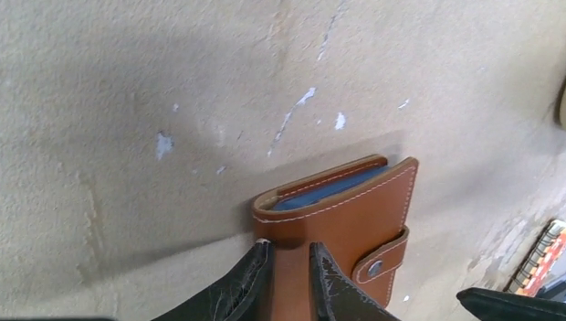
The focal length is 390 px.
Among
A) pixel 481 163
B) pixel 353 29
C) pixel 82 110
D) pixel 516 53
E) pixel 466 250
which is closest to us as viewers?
pixel 82 110

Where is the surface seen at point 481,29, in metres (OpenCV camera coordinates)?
(0.095, -0.062, 0.184)

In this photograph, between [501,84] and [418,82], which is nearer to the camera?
[418,82]

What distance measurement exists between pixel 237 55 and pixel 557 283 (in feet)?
1.839

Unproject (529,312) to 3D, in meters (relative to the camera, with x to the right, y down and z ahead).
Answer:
(0.101, 0.062, 0.149)

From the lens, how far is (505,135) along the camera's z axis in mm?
241

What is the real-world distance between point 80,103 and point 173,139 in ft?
0.091

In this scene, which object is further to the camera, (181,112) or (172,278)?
(172,278)

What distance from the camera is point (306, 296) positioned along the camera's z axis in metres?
0.169

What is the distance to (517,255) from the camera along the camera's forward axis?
13.91 inches

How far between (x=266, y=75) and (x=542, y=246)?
0.361 metres

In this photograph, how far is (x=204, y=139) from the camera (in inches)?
5.19

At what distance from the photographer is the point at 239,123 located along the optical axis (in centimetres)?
13.7

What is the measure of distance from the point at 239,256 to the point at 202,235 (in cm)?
2.3

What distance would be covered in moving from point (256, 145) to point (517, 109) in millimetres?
180

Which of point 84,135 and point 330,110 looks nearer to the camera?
point 84,135

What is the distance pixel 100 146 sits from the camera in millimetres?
116

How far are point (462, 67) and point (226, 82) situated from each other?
0.403 feet

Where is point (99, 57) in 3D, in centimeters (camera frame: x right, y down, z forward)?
(-4.7, -2.7, 10.7)

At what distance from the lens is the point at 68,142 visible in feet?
0.364

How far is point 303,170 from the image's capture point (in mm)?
161

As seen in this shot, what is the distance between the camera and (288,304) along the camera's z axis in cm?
16.7

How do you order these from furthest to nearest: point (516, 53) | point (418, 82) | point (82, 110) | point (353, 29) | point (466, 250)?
point (466, 250)
point (516, 53)
point (418, 82)
point (353, 29)
point (82, 110)
